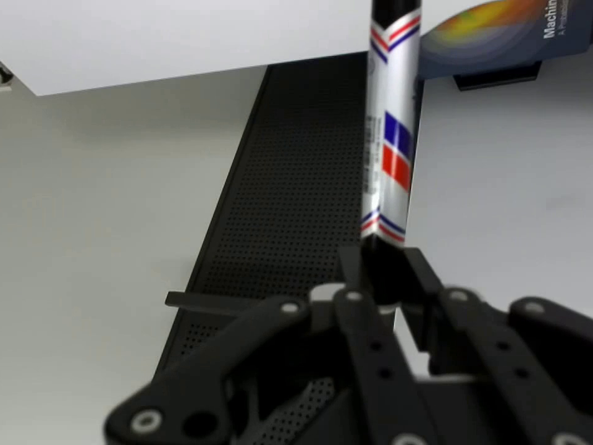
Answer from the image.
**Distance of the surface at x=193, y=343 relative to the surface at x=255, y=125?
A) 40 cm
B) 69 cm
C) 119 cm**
A

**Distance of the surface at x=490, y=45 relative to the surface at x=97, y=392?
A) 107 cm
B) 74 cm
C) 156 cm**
B

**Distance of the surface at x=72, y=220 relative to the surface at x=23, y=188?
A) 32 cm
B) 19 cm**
B

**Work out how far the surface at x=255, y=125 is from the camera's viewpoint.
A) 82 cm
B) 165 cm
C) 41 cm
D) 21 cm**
A

